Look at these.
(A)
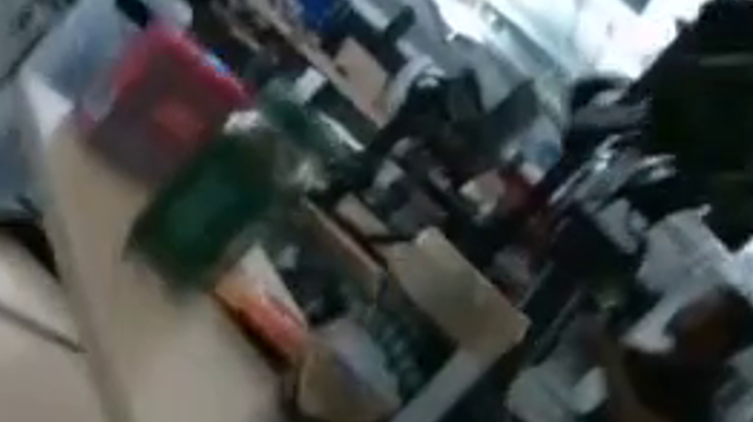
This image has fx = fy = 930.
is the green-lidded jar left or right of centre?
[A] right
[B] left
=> [B] left
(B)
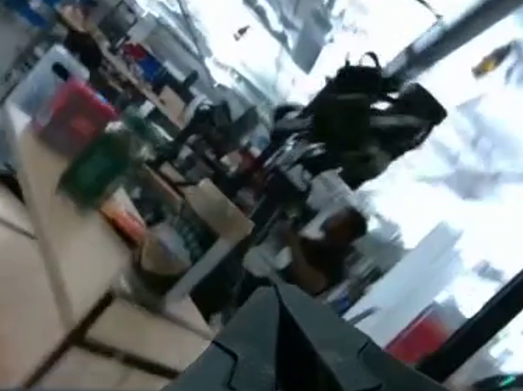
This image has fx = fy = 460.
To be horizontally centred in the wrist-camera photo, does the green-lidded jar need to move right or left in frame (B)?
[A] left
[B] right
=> [B] right
